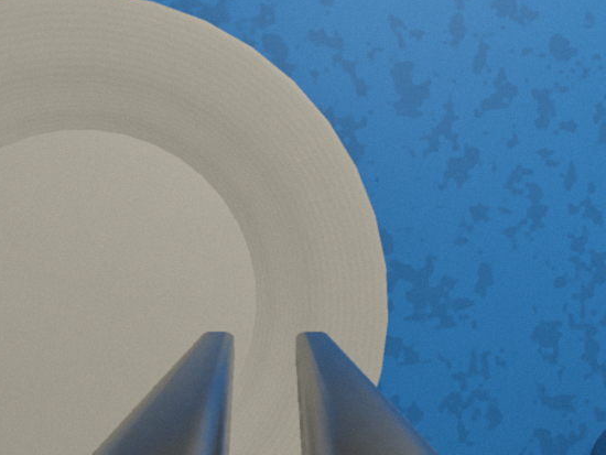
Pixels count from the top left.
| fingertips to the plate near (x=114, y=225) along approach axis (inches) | 4.3 |
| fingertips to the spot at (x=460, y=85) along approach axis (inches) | 6.3 |
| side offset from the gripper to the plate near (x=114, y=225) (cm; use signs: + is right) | -5.8 |
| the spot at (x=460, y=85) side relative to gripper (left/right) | right |
